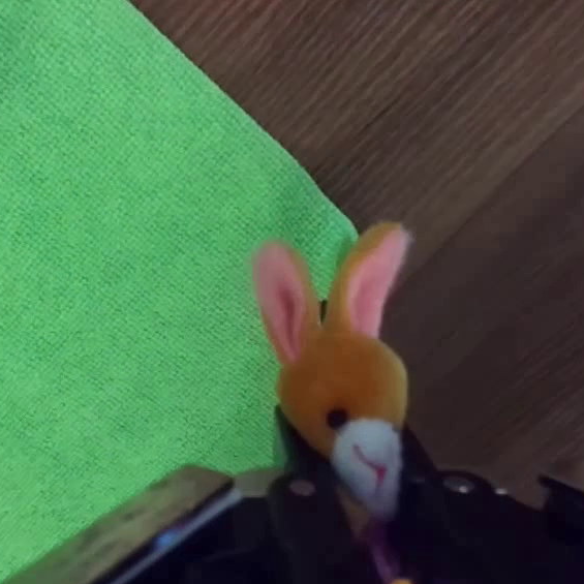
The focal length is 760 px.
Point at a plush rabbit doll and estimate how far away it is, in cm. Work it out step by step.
Location: (344, 373)
Edges: (279, 374), (406, 377)
Size in pixels = √((406 − 279)² + (377 − 374)²) = 127 px
True size ≈ 2.6 cm
Depth = focal length × true size ÷ size in pixels = 760 × 2.6 ÷ 127 = 15.6 cm
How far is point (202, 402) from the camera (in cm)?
30.1
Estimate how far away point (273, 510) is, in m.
0.12
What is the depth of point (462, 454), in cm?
32.4
